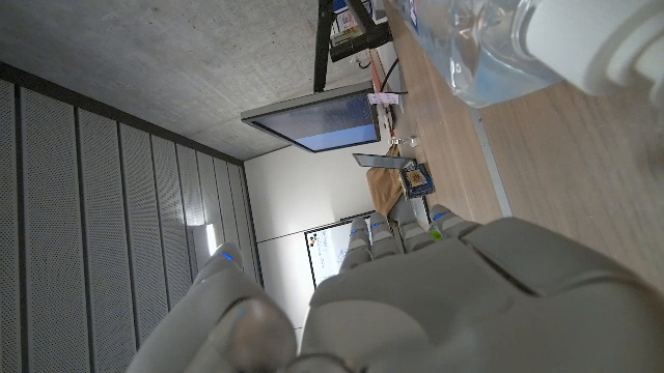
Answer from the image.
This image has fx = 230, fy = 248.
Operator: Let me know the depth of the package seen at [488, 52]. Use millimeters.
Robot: About 103 millimeters
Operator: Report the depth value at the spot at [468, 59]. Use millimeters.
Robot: About 110 millimeters
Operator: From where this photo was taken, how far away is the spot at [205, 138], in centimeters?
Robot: About 200.9 centimeters
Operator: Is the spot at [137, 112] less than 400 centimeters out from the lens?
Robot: Yes
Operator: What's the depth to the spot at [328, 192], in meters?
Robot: About 2.411 meters
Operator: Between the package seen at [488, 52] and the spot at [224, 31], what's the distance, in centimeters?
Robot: About 134.6 centimeters
